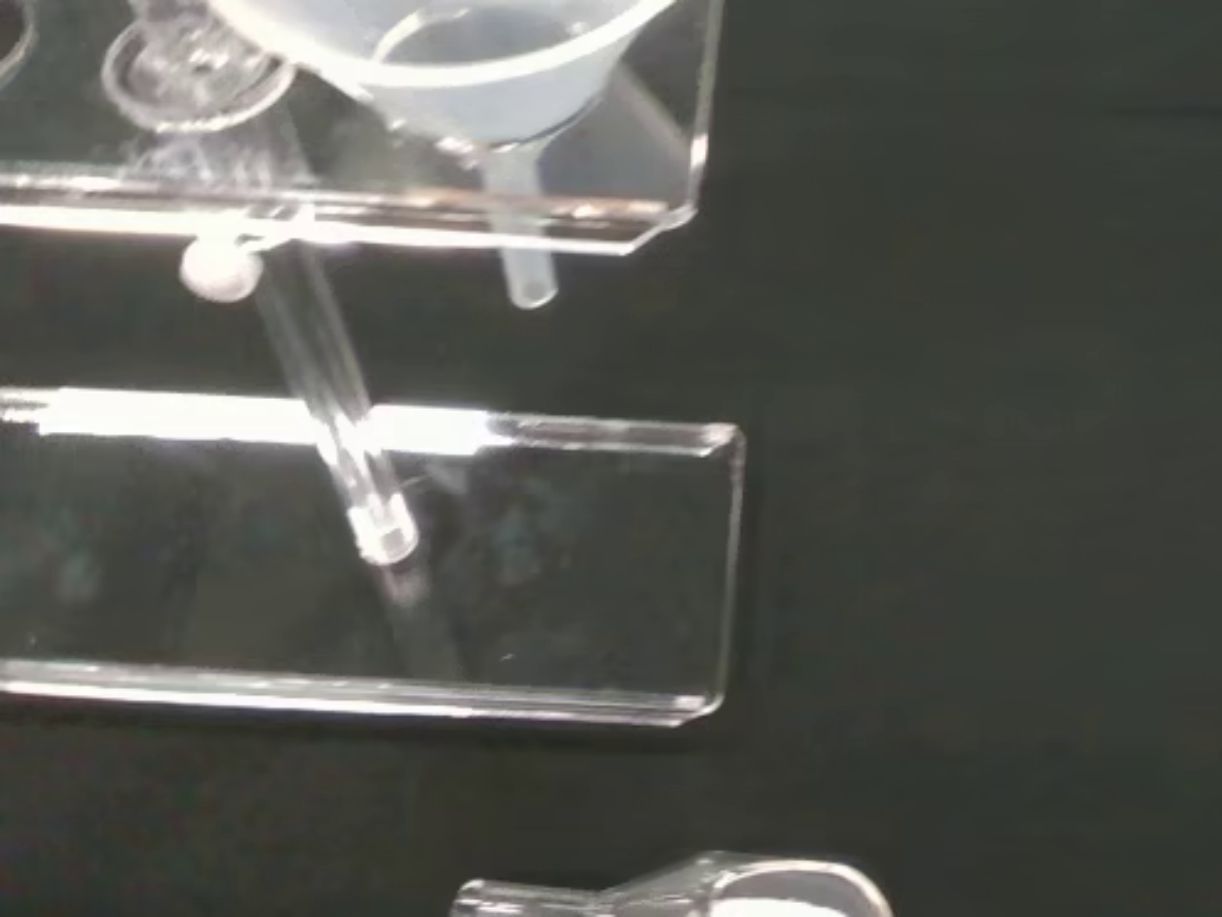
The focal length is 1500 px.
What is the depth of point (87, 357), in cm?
48.0
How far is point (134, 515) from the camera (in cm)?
44.2
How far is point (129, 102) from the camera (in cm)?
28.4
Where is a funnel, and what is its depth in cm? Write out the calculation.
Pixel: (719, 910)
Endpoints: (453, 909), (888, 909)
Span in pixels = 888 − 453 = 435 px
Real span ≈ 10.7 cm
Distance from the camera = focal length × real span ÷ span in pixels = 1500 × 10.7 ÷ 435 = 36.9 cm
